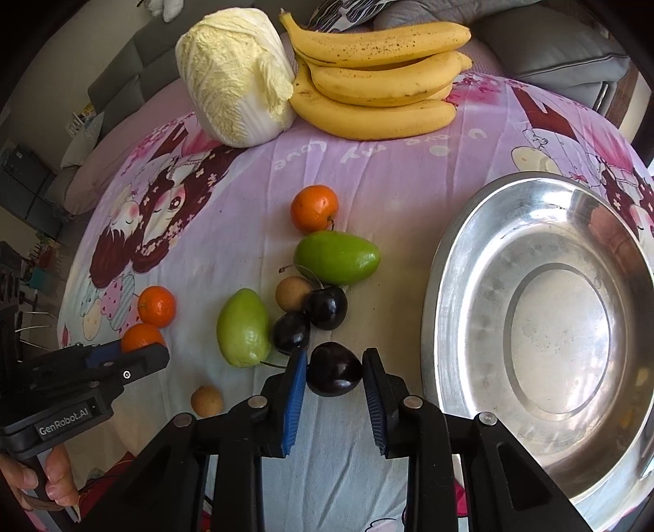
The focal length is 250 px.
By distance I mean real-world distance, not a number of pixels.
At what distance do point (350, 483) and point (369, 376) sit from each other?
8.6cm

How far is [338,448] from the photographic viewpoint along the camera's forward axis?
132 mm

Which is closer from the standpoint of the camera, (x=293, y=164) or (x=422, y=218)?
(x=422, y=218)

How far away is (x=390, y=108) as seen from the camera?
0.18 metres

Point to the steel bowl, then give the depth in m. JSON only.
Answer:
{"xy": [449, 286], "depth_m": 0.128}

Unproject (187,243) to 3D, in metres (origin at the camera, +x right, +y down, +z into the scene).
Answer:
(-0.147, -0.046, 0.222)

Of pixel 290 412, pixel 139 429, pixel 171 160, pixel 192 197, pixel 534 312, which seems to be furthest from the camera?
pixel 171 160

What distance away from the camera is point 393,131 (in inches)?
7.71

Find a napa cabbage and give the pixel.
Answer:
(232, 77)

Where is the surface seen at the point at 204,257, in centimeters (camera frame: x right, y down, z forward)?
(-11.7, -2.9, 20.9)

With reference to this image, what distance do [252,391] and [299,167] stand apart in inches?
7.53

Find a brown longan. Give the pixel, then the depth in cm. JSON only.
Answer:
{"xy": [293, 293], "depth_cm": 15.9}

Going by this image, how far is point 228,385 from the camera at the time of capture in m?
0.16

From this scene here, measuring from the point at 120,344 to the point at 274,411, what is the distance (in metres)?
0.16

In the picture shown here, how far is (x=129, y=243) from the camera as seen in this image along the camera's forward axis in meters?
0.27

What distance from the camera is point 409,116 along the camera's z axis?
0.18m

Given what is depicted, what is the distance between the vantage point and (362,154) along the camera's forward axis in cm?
20.3

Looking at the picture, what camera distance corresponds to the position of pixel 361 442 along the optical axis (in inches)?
5.12

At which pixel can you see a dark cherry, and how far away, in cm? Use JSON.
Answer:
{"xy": [334, 369], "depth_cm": 11.9}

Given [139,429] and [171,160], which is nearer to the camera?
[139,429]

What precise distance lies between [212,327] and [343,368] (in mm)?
120
